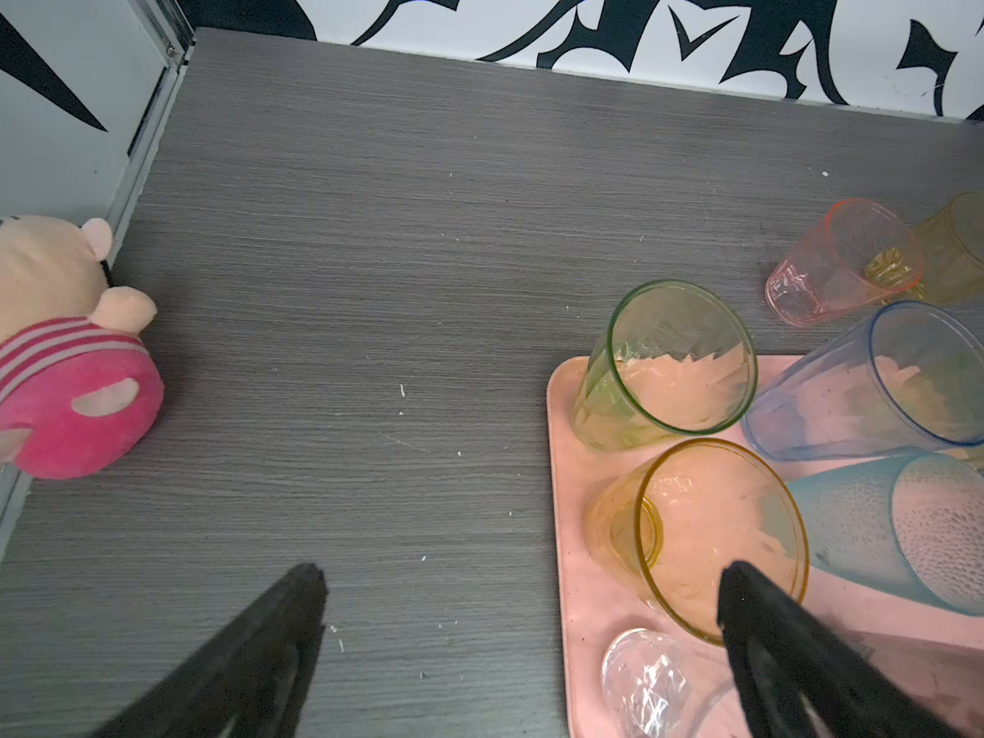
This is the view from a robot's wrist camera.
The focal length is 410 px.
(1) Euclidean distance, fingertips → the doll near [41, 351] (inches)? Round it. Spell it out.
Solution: Thirteen inches
